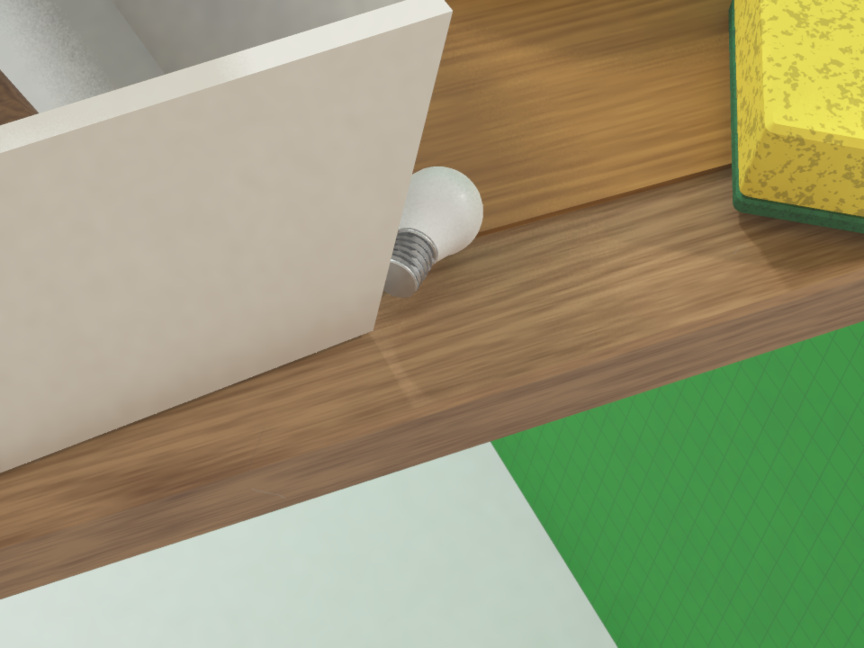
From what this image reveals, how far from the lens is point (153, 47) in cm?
69.6

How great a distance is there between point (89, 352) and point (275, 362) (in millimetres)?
68

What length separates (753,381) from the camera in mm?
1318

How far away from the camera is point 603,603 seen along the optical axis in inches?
61.03

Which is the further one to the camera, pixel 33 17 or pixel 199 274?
pixel 33 17

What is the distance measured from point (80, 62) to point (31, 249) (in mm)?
165

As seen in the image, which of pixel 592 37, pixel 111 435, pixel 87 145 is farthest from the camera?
pixel 592 37

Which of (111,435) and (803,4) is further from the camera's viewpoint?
(803,4)

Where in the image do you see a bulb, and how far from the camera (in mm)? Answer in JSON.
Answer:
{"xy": [432, 226], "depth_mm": 652}

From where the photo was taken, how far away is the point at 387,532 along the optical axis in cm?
157.5

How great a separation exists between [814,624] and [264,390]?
0.76 metres

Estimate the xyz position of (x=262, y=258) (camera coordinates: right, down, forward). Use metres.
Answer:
(-0.042, -0.016, 0.594)

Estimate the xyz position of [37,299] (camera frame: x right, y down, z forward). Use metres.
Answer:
(-0.092, -0.006, 0.554)

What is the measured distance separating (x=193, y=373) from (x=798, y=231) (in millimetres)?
198

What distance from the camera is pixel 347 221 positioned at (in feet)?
1.98

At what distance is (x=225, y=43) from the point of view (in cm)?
65.4

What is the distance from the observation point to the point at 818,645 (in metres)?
1.33

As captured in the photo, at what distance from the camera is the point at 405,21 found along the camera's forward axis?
555mm
